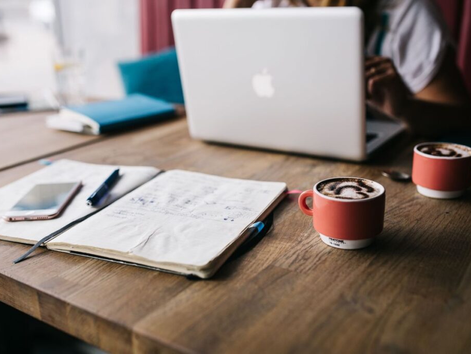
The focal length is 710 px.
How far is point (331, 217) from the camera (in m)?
0.709
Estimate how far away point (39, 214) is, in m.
0.787
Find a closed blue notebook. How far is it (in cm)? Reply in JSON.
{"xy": [112, 115], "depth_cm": 117.2}
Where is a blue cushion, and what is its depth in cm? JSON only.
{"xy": [154, 76], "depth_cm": 160.1}
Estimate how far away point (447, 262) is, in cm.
69.3
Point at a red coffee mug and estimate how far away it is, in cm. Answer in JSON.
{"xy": [346, 216], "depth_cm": 70.1}
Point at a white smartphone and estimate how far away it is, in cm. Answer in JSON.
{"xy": [43, 201], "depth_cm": 81.8}
